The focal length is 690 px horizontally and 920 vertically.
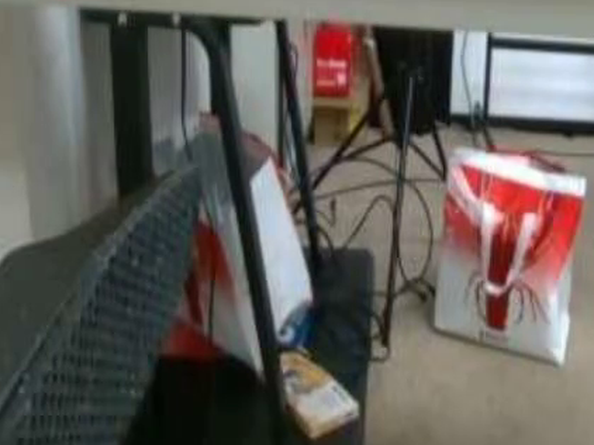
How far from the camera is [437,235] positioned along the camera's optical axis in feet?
6.277

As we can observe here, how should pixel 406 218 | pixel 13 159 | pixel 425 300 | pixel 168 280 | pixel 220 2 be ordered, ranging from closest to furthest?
pixel 168 280, pixel 220 2, pixel 13 159, pixel 425 300, pixel 406 218

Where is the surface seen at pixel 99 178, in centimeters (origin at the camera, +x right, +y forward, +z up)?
(-29.9, 113.6, 5.4)

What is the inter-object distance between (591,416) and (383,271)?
63.3cm

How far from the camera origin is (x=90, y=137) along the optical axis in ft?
3.612

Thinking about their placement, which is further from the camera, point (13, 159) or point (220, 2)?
point (13, 159)

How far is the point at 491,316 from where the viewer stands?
1431 mm

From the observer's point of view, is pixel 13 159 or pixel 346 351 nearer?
pixel 13 159

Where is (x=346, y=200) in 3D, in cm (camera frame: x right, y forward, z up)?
(16.4, 214.6, 5.0)

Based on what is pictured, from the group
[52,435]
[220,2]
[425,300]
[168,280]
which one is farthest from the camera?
[425,300]

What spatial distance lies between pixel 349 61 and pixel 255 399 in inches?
59.44

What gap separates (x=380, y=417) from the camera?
4.204 ft

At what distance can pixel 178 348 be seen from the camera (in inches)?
50.99

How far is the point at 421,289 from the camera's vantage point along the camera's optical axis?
1.670 meters

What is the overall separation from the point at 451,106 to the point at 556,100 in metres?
0.464

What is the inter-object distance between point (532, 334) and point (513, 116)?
1.619m

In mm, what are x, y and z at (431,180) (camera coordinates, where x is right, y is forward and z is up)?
(443, 2198, 99)

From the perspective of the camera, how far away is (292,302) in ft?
4.034

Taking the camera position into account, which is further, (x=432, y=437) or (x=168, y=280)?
(x=432, y=437)

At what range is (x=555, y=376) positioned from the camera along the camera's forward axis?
1.373 metres

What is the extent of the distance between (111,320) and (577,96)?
2998mm

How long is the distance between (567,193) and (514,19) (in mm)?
1178

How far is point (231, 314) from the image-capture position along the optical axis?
1174 mm
